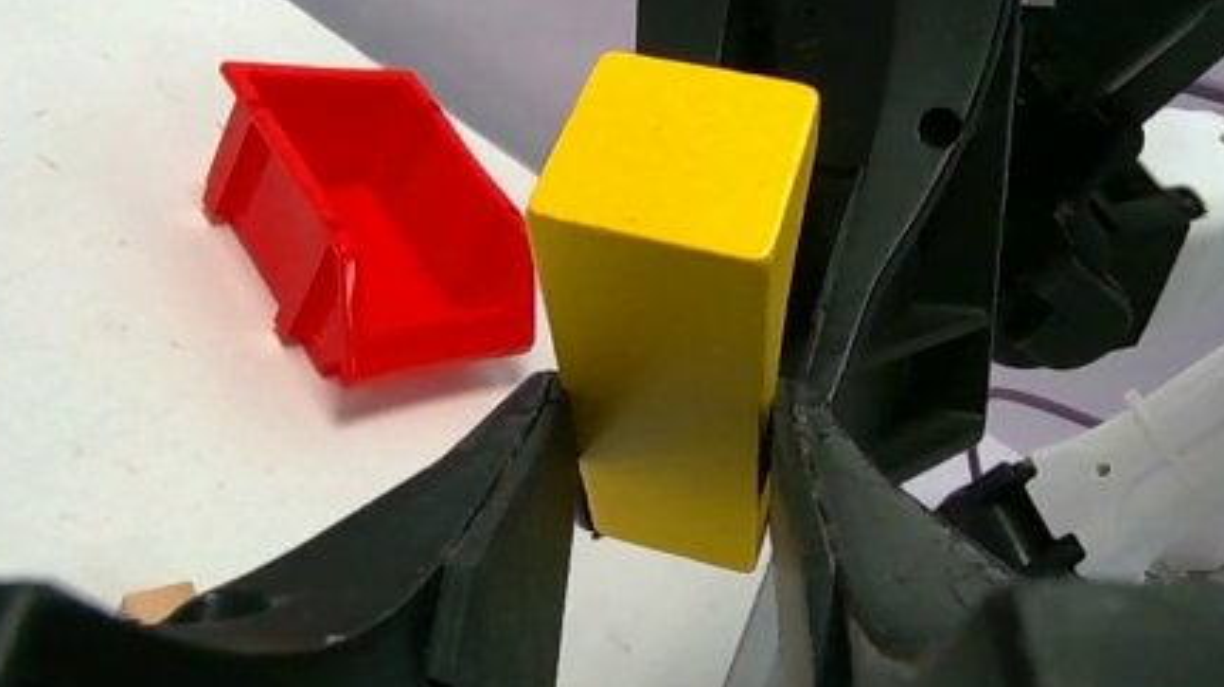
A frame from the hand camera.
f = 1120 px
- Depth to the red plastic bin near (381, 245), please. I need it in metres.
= 0.66
